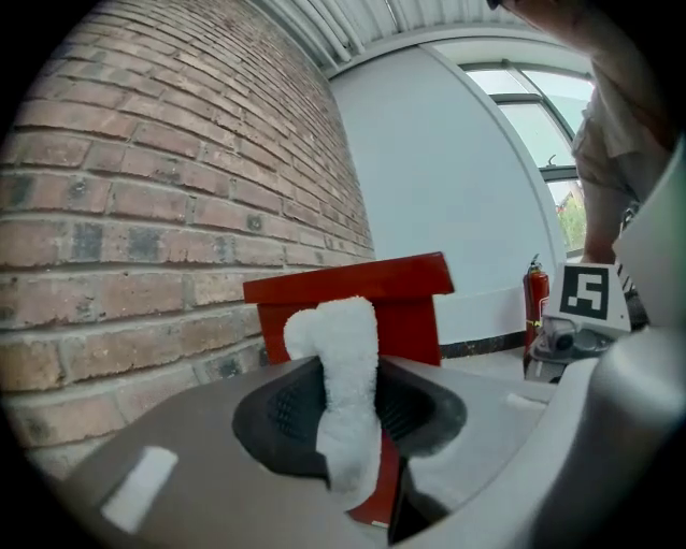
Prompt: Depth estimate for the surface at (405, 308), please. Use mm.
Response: ~101 mm.

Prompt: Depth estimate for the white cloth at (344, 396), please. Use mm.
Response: ~82 mm.

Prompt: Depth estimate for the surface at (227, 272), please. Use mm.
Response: ~227 mm.

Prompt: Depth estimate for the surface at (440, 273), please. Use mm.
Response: ~80 mm.

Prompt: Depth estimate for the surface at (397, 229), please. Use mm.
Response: ~939 mm.

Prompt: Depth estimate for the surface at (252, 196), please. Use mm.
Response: ~287 mm.

